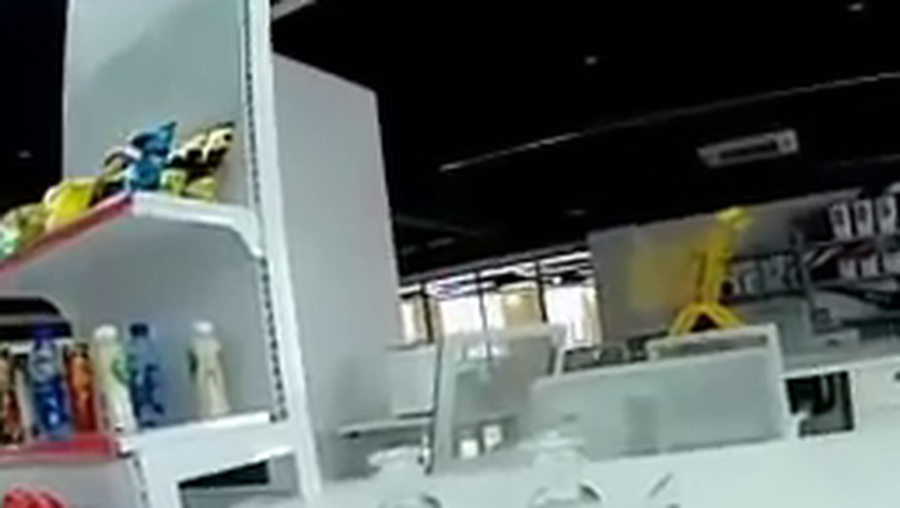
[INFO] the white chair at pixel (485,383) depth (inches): 68.7
